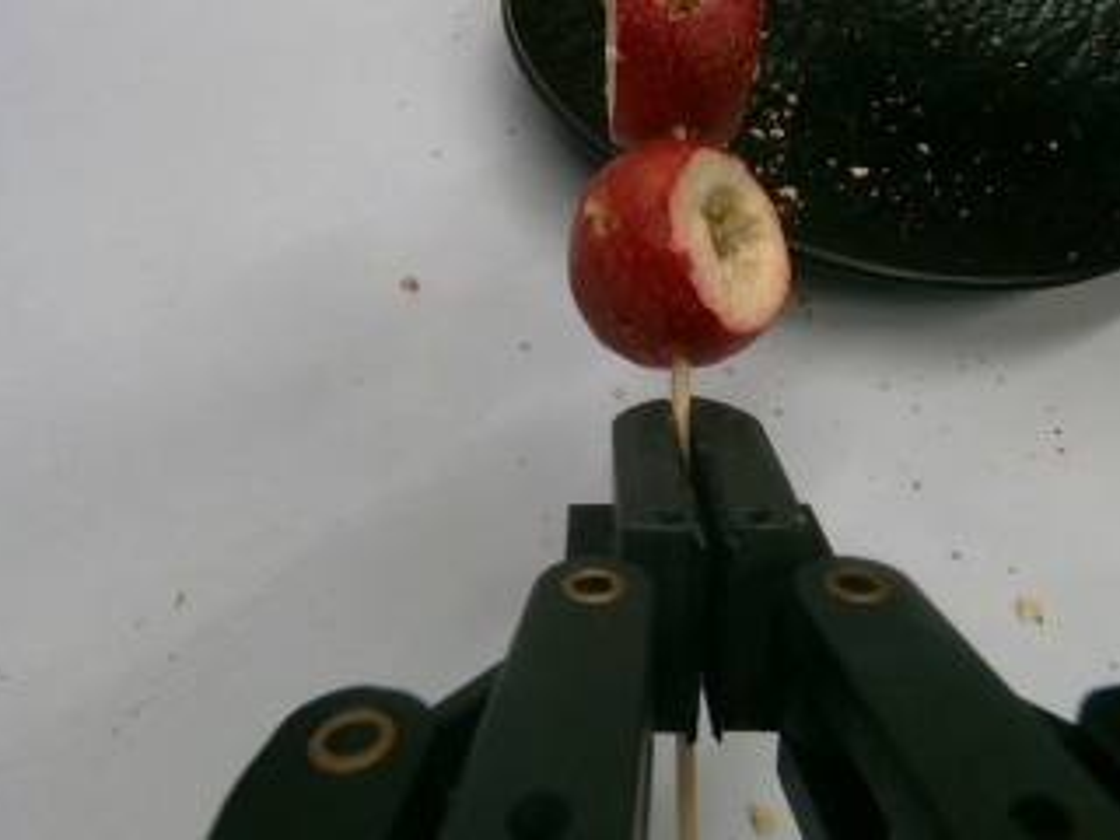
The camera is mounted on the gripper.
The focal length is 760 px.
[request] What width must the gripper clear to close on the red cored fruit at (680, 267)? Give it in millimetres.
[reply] 26 mm.
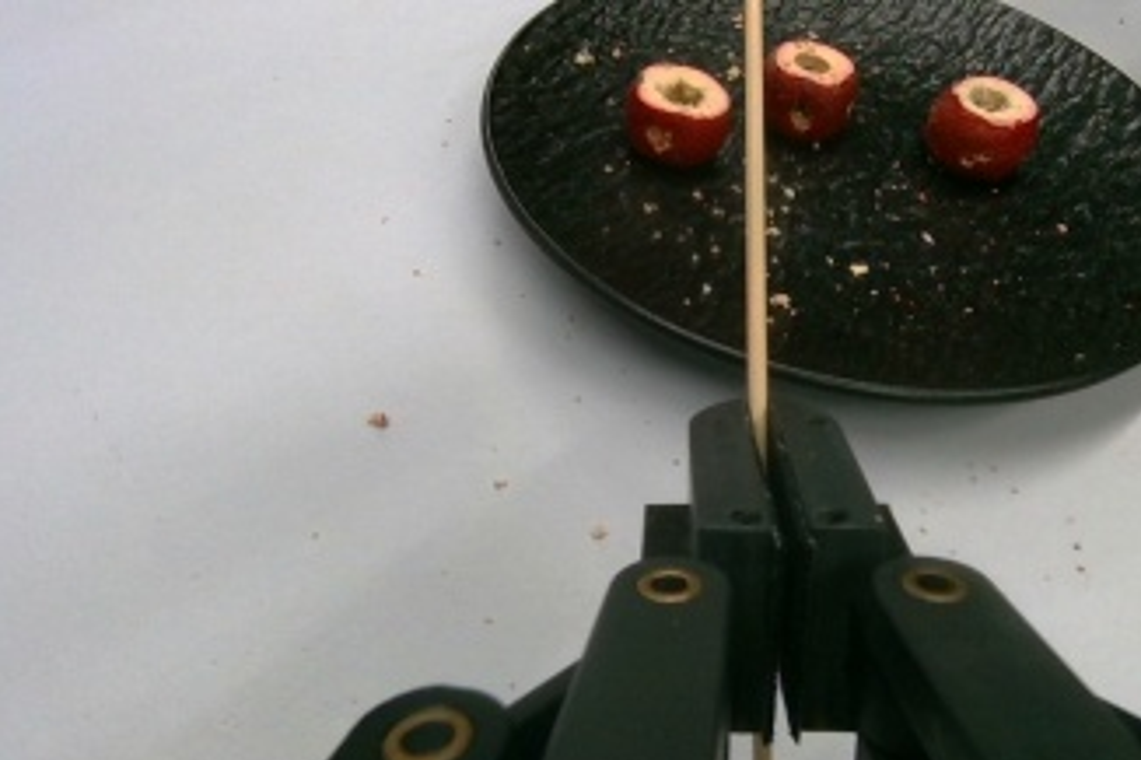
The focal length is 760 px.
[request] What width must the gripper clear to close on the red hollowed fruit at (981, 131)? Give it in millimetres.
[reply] 31 mm.
